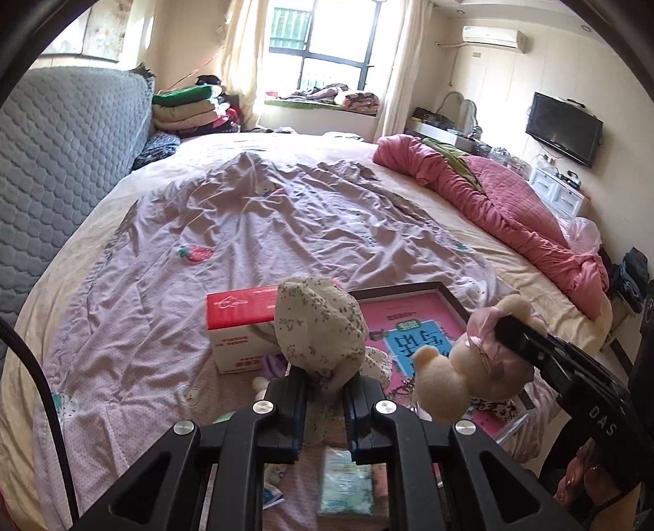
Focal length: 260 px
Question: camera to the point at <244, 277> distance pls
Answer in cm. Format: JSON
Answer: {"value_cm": 44.2}

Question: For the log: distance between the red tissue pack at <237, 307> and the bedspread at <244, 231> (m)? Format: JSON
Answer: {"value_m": 0.303}

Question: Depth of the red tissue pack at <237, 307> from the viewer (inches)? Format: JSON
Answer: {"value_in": 11.3}

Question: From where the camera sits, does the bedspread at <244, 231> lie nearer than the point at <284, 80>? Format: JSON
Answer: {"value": true}

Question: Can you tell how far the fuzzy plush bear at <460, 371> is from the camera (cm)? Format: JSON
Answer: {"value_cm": 14.5}

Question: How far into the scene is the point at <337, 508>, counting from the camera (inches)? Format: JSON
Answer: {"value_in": 6.2}

